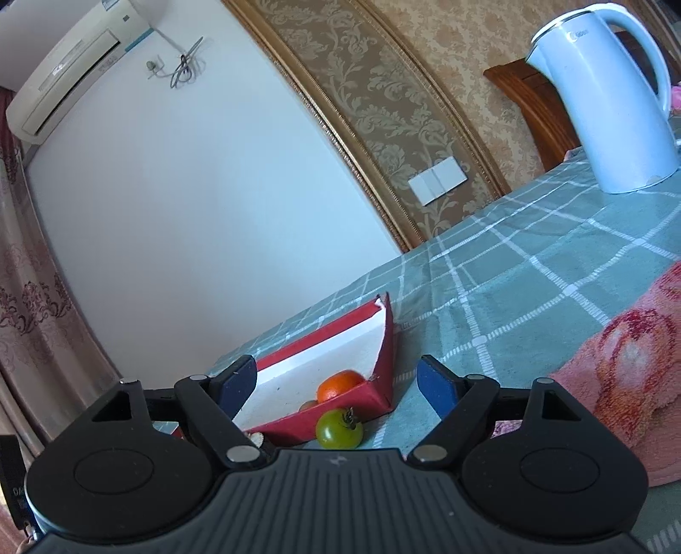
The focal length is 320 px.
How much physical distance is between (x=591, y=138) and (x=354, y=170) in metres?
0.683

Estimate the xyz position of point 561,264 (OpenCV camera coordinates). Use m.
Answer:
(0.214, -0.019, 0.249)

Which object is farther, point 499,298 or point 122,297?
point 122,297

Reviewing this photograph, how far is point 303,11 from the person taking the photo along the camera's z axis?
31.68 inches

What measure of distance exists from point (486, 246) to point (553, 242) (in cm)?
13.1

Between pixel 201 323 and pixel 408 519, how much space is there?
114.3cm

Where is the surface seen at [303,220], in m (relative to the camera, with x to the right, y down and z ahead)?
(-0.109, -0.207, 1.007)

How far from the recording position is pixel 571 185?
1.334 feet

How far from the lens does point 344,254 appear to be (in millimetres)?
1023

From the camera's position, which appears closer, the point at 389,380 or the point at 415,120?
the point at 389,380

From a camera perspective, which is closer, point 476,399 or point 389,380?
point 476,399

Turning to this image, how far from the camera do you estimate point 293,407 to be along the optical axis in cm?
33.2

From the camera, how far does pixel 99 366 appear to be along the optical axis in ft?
3.389

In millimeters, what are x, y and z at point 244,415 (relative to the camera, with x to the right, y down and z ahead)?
(-122, 171, 381)

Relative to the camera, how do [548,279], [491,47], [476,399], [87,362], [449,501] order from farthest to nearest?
[87,362]
[491,47]
[548,279]
[476,399]
[449,501]

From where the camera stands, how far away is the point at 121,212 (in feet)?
3.281

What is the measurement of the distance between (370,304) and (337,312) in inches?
7.92

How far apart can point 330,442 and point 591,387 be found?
17.0 centimetres

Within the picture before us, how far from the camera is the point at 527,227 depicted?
0.383 meters

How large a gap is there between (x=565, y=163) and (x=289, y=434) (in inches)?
29.35

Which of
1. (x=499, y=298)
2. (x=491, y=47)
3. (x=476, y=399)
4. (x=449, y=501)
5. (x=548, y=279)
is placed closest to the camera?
(x=449, y=501)

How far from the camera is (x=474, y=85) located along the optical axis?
0.889 meters

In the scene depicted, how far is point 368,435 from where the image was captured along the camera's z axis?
0.719ft
